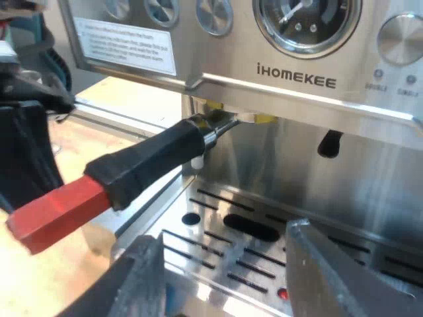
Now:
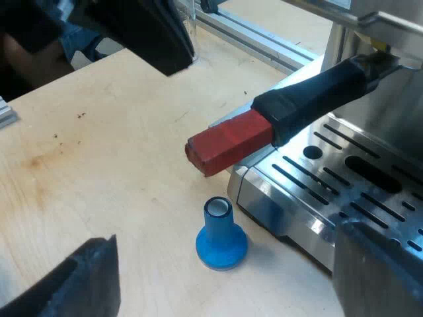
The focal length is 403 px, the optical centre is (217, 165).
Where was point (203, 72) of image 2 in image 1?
[70, 161]
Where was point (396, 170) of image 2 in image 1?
[271, 218]
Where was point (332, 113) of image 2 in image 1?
[201, 177]
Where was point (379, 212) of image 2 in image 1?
[264, 263]
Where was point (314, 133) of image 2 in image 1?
[189, 199]
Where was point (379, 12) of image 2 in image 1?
[204, 74]
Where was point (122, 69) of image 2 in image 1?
out of view
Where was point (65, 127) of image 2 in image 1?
out of view
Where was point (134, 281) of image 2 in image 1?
out of view
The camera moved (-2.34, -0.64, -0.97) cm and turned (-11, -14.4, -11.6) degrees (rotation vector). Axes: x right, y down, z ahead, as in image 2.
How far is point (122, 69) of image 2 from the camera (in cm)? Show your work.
Same point in image 1: out of view, so can't triangulate
Estimated depth ≈ 61.5 cm
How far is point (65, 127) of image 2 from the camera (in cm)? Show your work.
Same point in image 1: out of view, so can't triangulate
Estimated depth ≈ 53.4 cm
